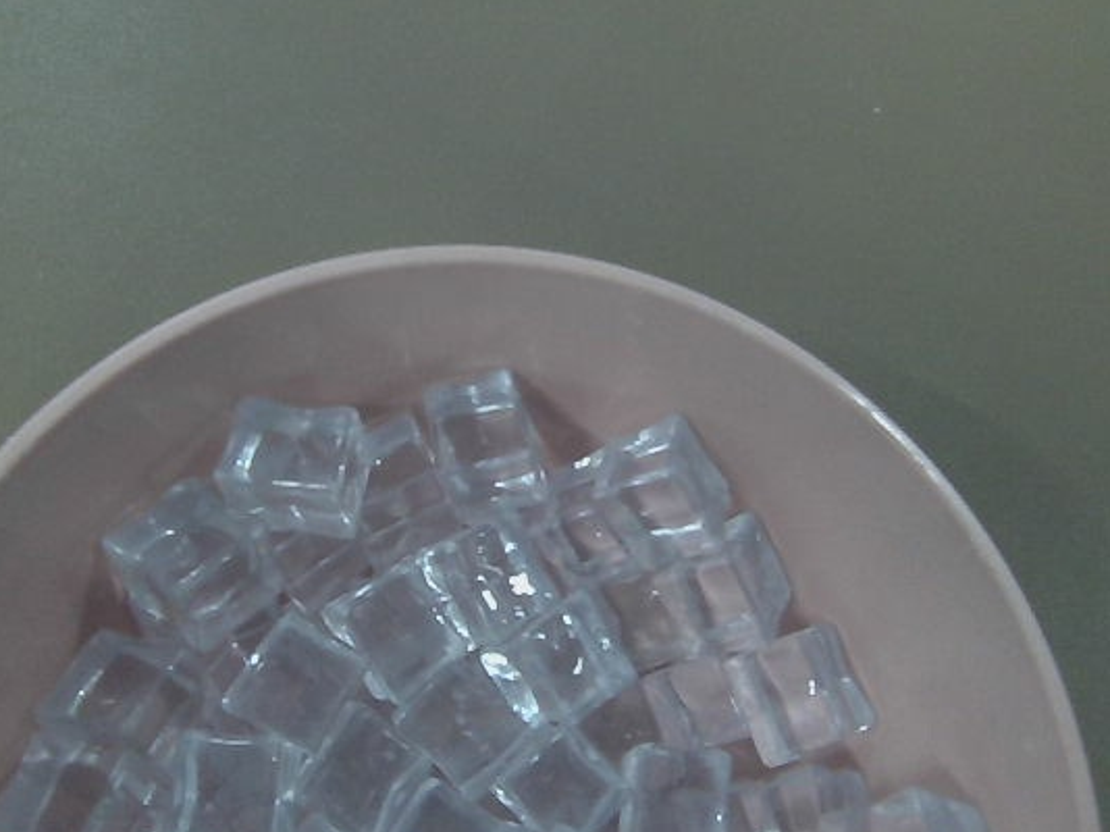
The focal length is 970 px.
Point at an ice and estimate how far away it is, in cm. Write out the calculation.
Pixel: (292, 471)
Opposite edges: (223, 456), (365, 475)
Apparent span = √((365 − 223)² + (475 − 456)²) = 143 px
True span ≈ 2.7 cm
Distance = focal length × true span / apparent span = 970 × 2.7 / 143 = 18.3 cm
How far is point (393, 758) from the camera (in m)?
0.194
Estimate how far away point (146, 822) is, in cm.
17.6
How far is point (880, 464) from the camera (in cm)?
18.1
